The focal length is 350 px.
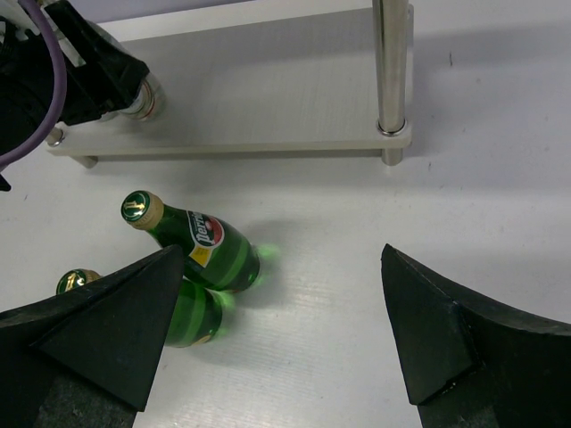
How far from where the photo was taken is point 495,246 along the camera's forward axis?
350 millimetres

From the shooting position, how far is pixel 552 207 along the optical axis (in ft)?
1.15

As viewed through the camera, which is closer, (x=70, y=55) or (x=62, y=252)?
(x=70, y=55)

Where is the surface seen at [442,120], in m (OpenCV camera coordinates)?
(0.180, -0.110, 0.418)

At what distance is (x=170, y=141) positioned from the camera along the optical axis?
0.43 metres

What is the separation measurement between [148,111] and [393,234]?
13.34 inches

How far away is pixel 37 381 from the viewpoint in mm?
67

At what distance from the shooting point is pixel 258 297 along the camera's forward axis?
15.52 inches

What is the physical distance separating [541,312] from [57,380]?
375 mm

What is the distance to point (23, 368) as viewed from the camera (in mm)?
64

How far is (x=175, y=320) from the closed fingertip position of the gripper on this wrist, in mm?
213

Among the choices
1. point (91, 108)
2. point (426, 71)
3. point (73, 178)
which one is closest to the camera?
point (91, 108)

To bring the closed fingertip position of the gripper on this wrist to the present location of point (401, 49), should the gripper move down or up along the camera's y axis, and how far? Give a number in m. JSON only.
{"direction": "up", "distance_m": 0.142}

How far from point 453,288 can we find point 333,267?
292 mm

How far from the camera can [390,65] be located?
27.8 cm

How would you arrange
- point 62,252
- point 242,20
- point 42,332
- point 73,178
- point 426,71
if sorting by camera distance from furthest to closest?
point 242,20 → point 73,178 → point 62,252 → point 426,71 → point 42,332

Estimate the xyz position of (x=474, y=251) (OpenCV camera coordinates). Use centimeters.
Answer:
(18.5, 3.9, 35.3)

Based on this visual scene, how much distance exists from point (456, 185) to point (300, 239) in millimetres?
184

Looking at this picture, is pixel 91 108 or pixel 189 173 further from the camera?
pixel 189 173

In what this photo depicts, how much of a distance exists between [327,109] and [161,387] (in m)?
0.36

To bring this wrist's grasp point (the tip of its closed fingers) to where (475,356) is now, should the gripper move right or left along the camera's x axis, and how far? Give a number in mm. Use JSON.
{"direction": "right", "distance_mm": 42}

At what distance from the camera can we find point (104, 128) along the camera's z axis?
0.47m

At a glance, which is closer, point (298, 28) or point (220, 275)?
point (220, 275)

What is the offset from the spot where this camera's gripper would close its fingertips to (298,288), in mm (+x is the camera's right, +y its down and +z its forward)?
(12, 66, 237)

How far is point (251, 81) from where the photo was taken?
435mm

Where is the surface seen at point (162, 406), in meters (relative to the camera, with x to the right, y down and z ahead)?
(-0.140, 0.210, 0.374)

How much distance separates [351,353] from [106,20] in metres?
0.76
